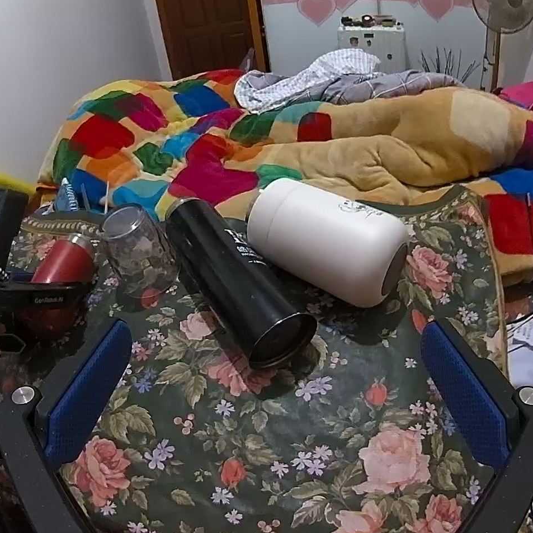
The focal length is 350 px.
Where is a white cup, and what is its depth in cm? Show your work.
Location: (328, 242)
Edge pixels: (309, 282), (342, 196)
Span in the image = √((342 − 309)² + (282 − 196)²) = 92 px
Physical span ≈ 7.8 cm
Distance from the camera = focal length × physical span ÷ span in the image = 350 × 7.8 ÷ 92 = 29.7 cm
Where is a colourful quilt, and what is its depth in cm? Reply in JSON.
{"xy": [284, 136], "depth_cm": 77.5}
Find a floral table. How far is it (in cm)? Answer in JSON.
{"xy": [284, 443], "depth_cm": 22.1}
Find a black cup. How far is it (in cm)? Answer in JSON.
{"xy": [239, 281], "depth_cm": 27.2}
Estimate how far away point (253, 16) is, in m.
1.813
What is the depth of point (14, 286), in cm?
21.4
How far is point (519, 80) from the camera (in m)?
1.496
